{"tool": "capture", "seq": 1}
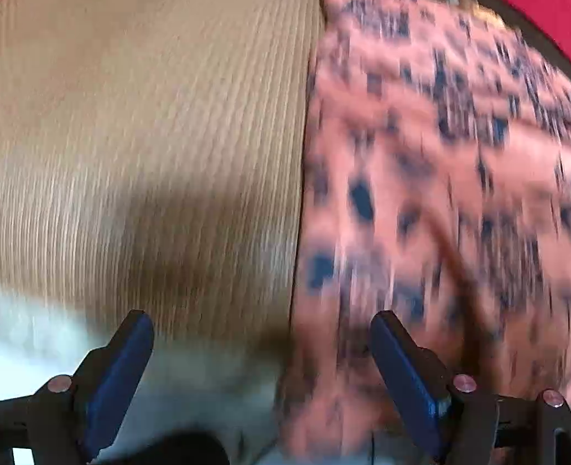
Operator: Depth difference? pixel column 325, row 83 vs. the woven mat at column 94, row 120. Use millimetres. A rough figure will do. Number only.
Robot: 47
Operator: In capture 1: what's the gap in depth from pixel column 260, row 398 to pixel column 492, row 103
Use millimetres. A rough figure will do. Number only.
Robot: 57
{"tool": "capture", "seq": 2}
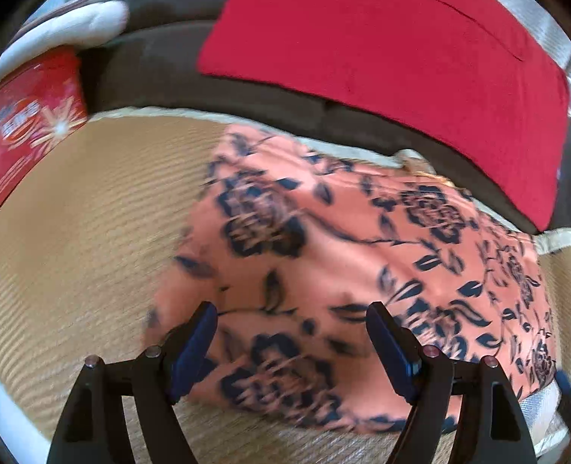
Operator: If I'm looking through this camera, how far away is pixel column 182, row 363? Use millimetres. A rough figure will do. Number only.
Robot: 66
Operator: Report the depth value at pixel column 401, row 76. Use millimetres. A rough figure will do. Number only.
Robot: 268
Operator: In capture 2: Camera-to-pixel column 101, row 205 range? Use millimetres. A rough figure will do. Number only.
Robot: 172
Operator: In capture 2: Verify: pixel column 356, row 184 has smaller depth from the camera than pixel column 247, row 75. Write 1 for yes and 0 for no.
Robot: 1
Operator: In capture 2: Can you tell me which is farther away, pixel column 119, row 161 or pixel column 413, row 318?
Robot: pixel column 119, row 161
